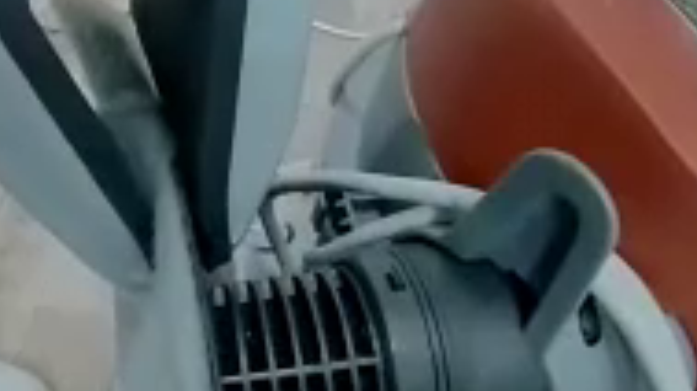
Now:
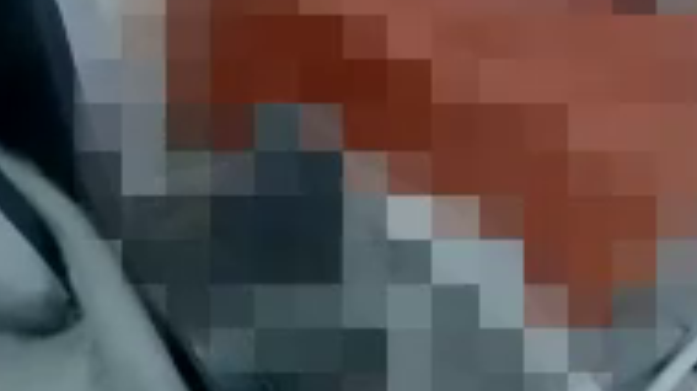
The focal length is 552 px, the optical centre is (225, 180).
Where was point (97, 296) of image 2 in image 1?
moved
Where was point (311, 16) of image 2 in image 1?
[605, 91]
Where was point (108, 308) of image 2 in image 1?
moved
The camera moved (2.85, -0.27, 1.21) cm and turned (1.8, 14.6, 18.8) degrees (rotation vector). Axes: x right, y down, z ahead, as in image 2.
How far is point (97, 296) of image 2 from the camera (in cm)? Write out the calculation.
Same point in image 1: it moved, so can't triangulate
Depth by eye ≈ 11.7 cm
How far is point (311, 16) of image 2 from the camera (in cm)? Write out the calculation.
Same point in image 1: (605, 91)
Lens distortion: too large to triangulate
Depth by eye ≈ 12.5 cm
